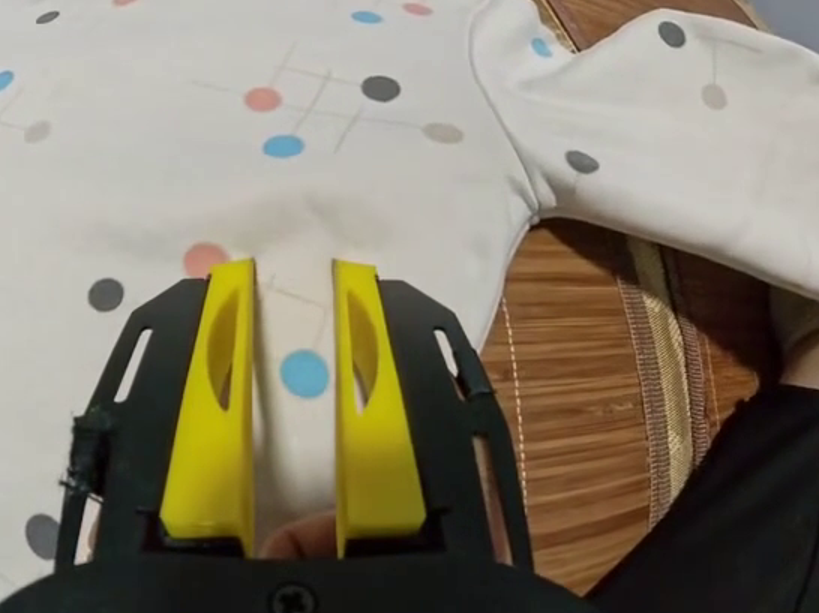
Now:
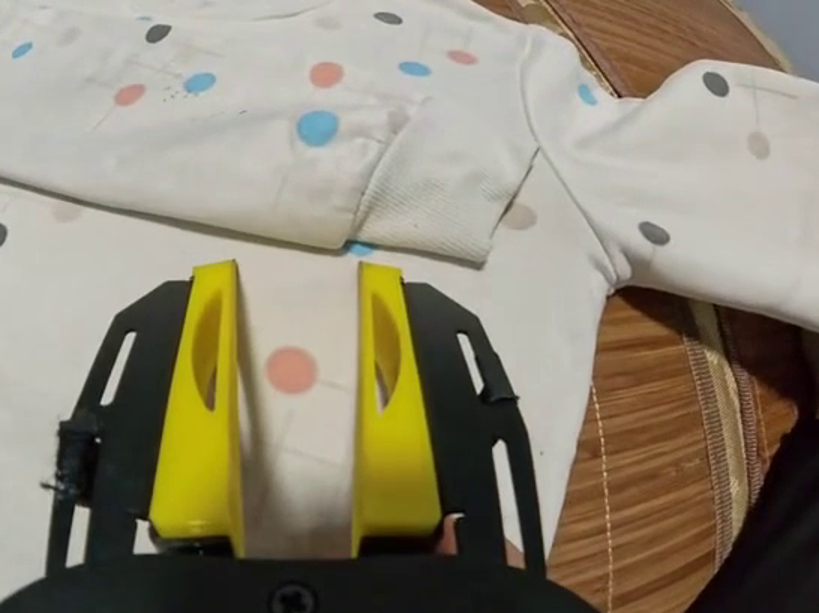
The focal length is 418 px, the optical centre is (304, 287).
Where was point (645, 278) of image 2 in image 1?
[572, 208]
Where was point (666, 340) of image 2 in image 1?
[598, 280]
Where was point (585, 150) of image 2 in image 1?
[527, 91]
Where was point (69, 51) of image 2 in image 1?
[56, 2]
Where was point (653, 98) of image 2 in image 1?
[602, 44]
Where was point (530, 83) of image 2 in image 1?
[480, 32]
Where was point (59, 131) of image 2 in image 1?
[38, 69]
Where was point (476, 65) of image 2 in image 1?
[430, 15]
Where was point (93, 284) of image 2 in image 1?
[49, 192]
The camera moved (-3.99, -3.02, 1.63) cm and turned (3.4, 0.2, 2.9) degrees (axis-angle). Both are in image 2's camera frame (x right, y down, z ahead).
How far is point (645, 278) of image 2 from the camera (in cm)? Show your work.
In image 1: (572, 208)
Lens distortion: too large to triangulate
Depth by eye ≈ 16.8 cm
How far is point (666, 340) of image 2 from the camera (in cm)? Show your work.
In image 1: (598, 280)
Lens distortion: too large to triangulate
Depth by eye ≈ 17.7 cm
